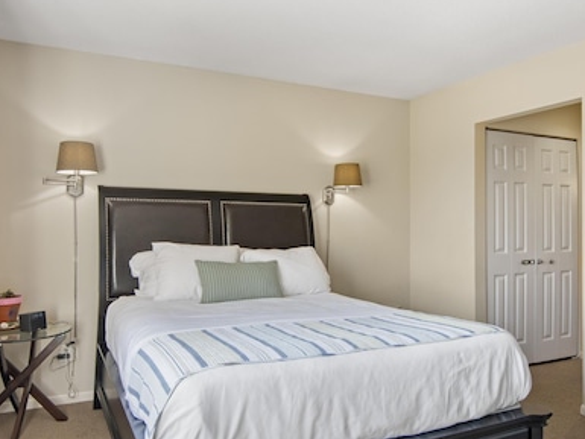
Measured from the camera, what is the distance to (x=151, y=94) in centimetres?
376

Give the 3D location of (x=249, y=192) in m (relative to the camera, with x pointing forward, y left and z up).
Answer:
(4.07, 0.36, 0.23)

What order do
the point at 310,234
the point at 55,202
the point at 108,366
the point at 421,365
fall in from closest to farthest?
the point at 421,365 < the point at 108,366 < the point at 55,202 < the point at 310,234

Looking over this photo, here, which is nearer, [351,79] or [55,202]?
[55,202]

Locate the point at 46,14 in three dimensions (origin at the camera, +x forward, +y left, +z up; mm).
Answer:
(2970, 1481, 1232)

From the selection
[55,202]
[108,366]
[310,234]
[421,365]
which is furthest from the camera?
[310,234]

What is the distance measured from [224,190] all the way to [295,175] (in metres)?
0.69

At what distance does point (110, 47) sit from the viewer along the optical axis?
3.50 meters

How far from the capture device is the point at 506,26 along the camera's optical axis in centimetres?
311

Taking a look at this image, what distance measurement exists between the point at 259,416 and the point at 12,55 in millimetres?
3100

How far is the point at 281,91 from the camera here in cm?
426

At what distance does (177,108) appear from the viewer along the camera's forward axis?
3.85 meters

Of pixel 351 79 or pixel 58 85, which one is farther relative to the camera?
pixel 351 79

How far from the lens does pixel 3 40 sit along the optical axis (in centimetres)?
335

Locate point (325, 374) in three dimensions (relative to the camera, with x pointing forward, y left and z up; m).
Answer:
(1.71, -0.12, -0.55)

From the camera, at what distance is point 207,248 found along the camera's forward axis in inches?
137

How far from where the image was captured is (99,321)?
11.1 feet

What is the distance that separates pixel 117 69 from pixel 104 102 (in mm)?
277

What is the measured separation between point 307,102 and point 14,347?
298 cm

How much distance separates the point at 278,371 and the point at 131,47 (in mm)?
2761

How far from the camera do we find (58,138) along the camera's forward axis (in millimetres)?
3487

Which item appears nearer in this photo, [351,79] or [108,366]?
[108,366]

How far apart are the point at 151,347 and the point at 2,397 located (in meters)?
1.69
